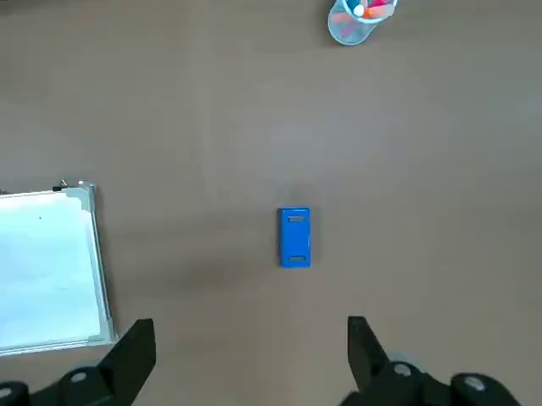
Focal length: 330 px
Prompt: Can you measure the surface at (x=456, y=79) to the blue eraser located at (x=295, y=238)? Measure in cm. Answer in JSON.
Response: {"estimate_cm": 42.0}

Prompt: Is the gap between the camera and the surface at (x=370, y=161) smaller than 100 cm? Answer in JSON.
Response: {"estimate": true}

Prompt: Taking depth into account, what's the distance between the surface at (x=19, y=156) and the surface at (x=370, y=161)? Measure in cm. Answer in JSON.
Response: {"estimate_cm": 63.4}

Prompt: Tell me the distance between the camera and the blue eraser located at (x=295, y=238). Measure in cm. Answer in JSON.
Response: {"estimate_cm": 59.0}

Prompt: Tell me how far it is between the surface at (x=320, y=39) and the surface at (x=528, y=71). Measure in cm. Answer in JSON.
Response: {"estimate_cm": 39.8}

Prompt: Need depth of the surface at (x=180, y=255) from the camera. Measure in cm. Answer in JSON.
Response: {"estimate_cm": 61.1}

